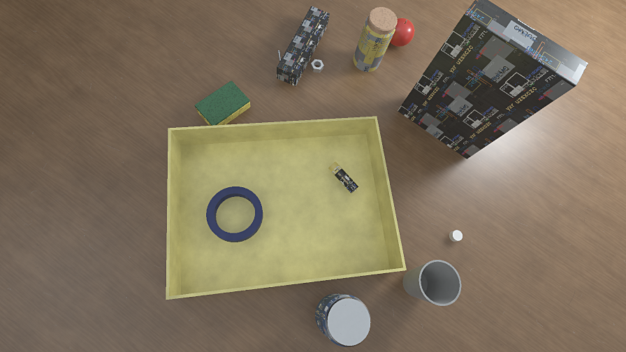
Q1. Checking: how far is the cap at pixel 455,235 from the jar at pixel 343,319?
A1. Best guess: 315 millimeters.

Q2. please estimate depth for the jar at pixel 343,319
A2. It's roughly 503 millimeters from the lens.

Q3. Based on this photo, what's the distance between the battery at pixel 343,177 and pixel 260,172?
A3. About 170 millimeters.

